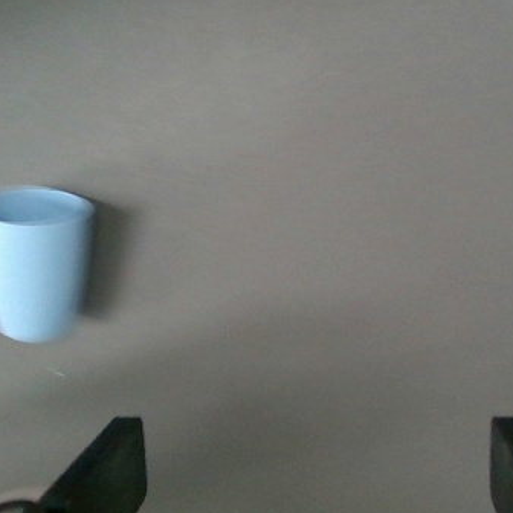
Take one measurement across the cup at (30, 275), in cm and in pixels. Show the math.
Real size ≈ 12.7 cm
Opposite edges: (30, 187), (30, 341)
Size in pixels = 341 - 187 = 154 px
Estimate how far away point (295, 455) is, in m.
0.490
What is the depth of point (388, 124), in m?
0.414
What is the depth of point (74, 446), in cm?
53.8
